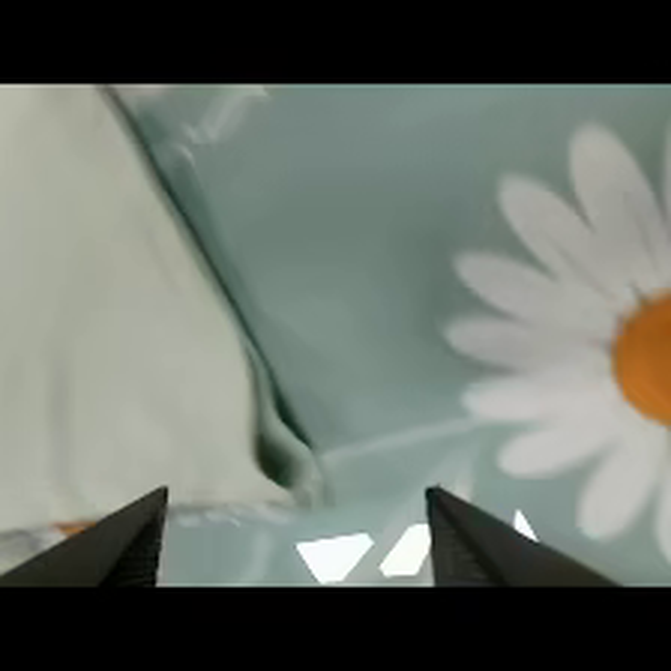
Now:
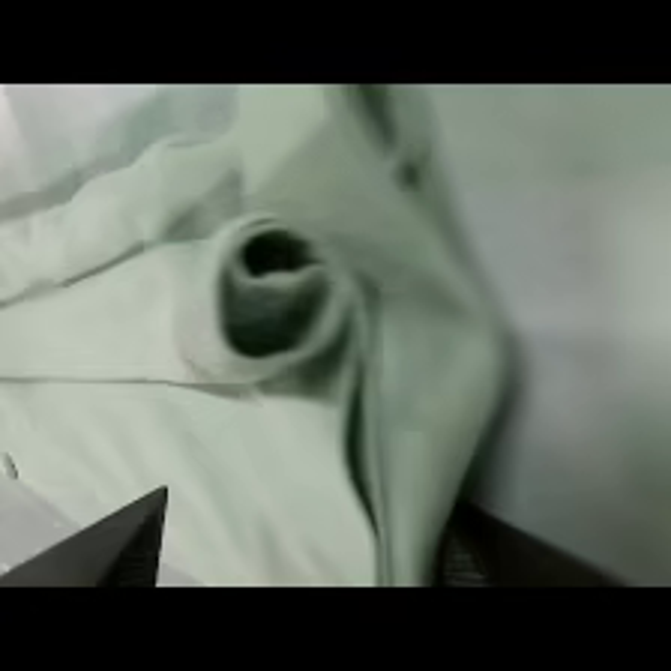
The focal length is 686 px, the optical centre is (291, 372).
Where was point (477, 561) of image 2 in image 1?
on the gripper
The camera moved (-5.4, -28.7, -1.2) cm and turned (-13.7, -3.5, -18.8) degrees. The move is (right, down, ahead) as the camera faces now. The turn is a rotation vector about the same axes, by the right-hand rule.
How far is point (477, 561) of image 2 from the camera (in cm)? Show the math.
Match in image 1: it moves with the camera, so can't triangulate
Depth by eye ≈ 15.7 cm
